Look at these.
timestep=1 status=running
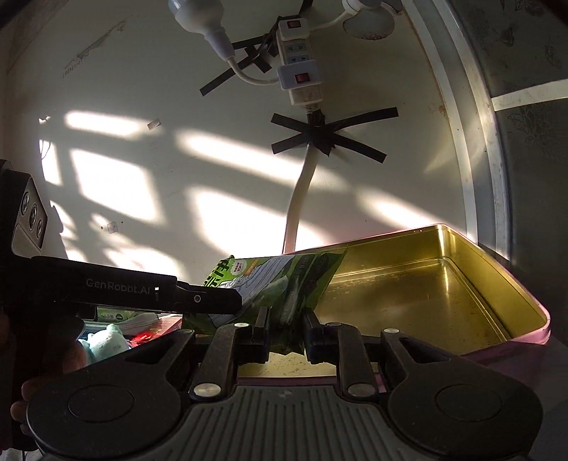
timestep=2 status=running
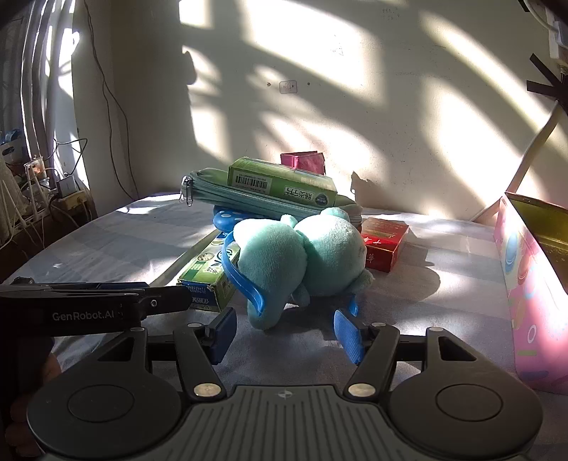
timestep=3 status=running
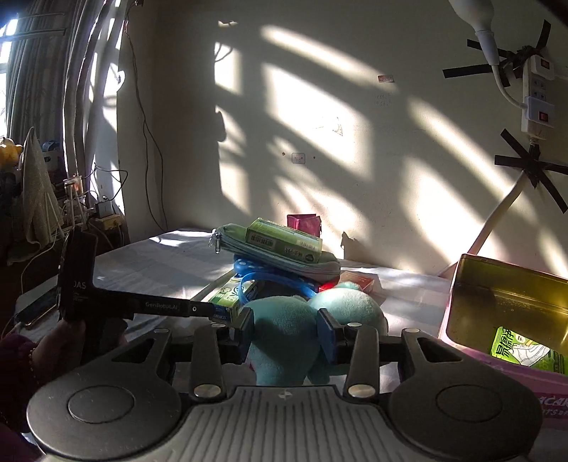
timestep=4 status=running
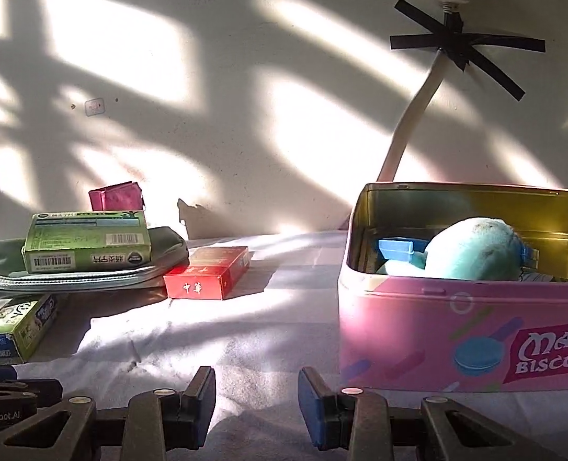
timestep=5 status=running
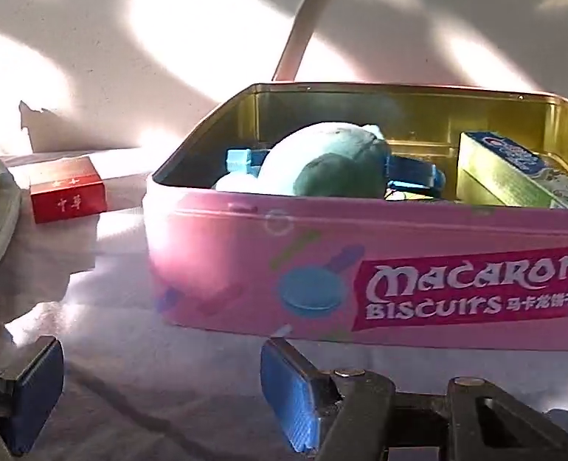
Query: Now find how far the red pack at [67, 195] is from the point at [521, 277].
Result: Somewhere around 30.8cm.
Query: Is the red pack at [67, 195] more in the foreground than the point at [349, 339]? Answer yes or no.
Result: no
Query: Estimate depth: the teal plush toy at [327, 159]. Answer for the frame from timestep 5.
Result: 25.0cm from the camera.
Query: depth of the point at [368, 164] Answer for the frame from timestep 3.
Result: It's about 48.8cm away.
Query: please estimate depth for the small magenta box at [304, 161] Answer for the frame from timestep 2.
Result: Close to 37.7cm.
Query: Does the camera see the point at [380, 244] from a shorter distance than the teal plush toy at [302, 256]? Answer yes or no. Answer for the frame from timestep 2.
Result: no
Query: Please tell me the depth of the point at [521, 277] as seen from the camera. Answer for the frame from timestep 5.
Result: Roughly 22.8cm.
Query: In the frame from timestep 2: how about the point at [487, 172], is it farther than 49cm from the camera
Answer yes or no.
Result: no
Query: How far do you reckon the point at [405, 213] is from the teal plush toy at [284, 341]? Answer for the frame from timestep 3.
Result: Best guess: 44.8cm.
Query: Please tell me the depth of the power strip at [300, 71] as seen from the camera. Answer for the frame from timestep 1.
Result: I'd say 33.6cm.
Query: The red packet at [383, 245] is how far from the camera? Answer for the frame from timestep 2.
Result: Depth: 25.8cm.
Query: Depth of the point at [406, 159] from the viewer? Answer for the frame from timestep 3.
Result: Estimated at 44.6cm.
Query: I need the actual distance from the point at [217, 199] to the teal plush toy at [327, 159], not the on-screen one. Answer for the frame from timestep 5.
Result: Looks like 5.5cm.
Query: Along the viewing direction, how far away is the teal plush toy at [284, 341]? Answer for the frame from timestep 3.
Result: I'd estimate 12.2cm.
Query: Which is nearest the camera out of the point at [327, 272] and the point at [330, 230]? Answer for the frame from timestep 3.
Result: The point at [327, 272], it seems.
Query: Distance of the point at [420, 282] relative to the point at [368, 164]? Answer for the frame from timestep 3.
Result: Somewhere around 25.4cm.
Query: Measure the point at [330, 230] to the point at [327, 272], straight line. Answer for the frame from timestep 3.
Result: 18.4cm
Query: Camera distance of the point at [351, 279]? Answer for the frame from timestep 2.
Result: Close to 19.9cm.
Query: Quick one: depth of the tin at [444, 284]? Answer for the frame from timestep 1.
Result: The depth is 32.5cm.
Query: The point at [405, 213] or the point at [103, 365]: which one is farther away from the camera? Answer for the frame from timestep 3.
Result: I think the point at [405, 213].
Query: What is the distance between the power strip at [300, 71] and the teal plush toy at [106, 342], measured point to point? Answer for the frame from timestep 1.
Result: Approximately 48.4cm.
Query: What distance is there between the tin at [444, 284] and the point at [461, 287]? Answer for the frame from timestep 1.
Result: The distance is about 3.0cm.
